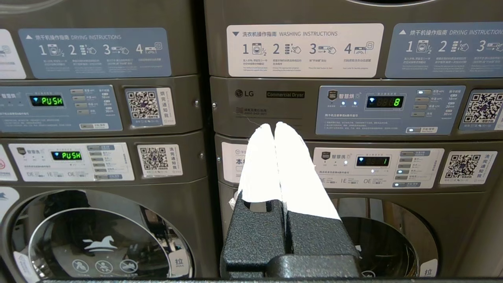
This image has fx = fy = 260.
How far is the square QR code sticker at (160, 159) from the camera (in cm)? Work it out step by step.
Actual size ~ 9.6 cm
Opposite edges: (140, 161), (180, 158)
Size in the image = sqrt((180 - 140)**2 + (161 - 158)**2) = 40 px
Depth = focal length * actual size / size in the image = 260 * 9.6 / 40 = 62.4 cm
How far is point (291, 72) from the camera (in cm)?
49.5
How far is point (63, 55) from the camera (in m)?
0.511
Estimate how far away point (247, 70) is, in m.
0.505
